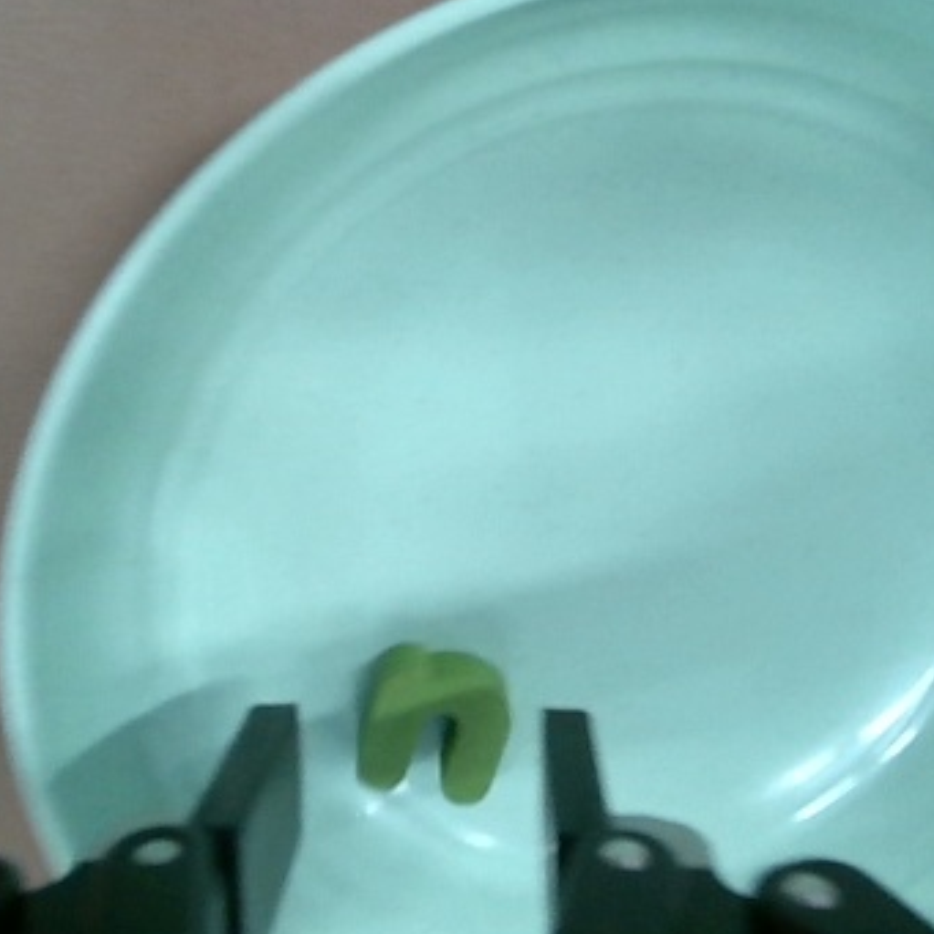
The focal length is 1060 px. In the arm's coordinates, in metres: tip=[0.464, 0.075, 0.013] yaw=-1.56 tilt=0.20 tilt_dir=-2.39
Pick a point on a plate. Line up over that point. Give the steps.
Plate: at (762, 332)
Spot straight below the gripper: (419, 739)
Offset right in the image ≈ 0.056 m
Offset up in the image ≈ 0.064 m
Image right, in the arm's axes = (cos(yaw), sin(yaw)) = (cos(-1.56), sin(-1.56)) = (0.011, -1.000)
Image up, in the arm's axes = (-sin(yaw), cos(yaw)) = (1.000, 0.011)
Move = offset right × image right + offset up × image up = 0.056 × (0.011, -1.000) + 0.064 × (1.000, 0.011) = (0.065, -0.055) m
Goal = tip + move = (0.464, 0.075) + (0.065, -0.055) = (0.529, 0.020) m
Distance to move = √(0.065² + (-0.055)²) = 0.085 m
Lined up before moving (within 0.02 m)? 0.085 ≥ 0.02, so no
